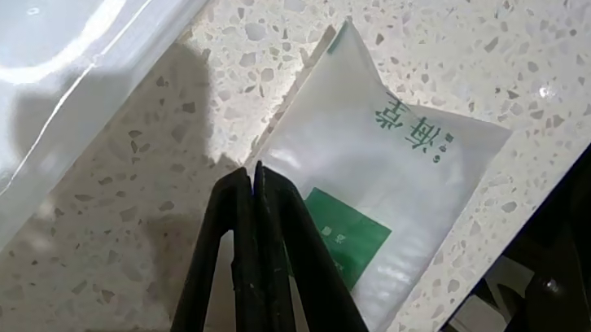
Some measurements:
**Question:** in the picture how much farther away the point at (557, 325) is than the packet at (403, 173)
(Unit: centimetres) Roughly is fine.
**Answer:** I'd say 16 cm.

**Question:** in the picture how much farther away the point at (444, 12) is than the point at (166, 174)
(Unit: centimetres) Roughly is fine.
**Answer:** I'd say 3 cm.

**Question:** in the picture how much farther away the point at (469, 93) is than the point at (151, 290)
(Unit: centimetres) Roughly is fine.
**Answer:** I'd say 3 cm.

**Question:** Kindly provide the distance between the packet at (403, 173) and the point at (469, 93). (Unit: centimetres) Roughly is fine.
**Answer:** ~4 cm

